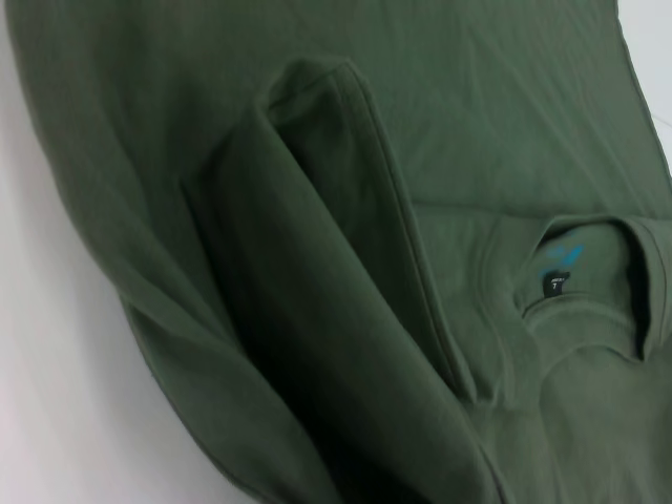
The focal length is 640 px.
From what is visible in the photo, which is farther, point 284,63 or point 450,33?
point 450,33

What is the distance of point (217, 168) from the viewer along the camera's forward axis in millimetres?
225

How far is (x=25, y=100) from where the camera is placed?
192mm

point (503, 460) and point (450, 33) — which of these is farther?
point (450, 33)

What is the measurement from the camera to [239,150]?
0.762 feet

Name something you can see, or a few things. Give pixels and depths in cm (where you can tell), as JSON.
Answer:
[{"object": "shirt", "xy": [336, 264]}, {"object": "label", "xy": [553, 285], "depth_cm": 34.7}]

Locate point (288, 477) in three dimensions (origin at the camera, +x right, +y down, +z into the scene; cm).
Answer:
(-1.3, 6.9, 20.2)

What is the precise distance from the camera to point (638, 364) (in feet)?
1.262

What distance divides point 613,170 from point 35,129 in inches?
15.27

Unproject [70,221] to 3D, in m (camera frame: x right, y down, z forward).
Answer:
(-0.076, -0.011, 0.190)

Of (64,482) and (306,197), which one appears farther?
(306,197)

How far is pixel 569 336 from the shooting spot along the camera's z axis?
34.2 centimetres

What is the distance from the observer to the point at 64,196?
0.191 meters

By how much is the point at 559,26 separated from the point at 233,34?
0.303 meters

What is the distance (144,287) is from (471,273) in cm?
16.3

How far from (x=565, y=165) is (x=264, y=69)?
9.08 inches

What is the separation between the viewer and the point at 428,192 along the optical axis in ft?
1.020

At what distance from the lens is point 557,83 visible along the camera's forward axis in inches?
17.11
